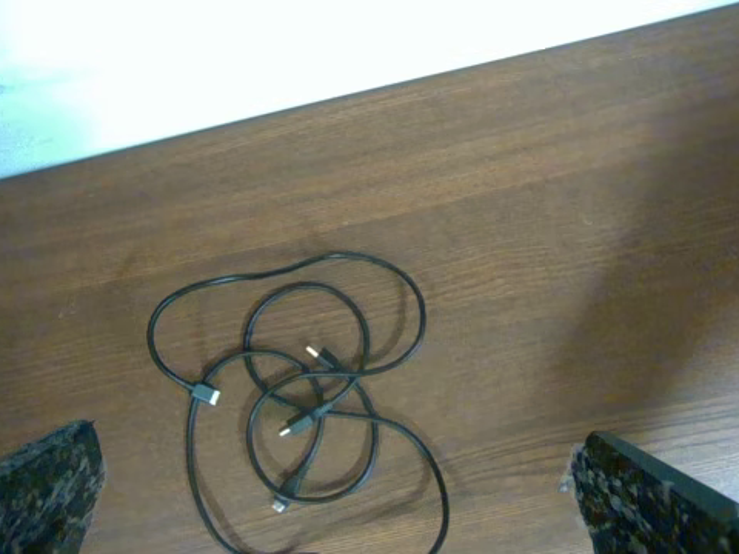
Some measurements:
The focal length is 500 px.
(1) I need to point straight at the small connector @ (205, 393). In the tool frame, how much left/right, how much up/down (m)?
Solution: 0.137 meters left and 0.235 meters down
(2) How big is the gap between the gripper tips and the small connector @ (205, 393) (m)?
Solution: About 0.410 meters
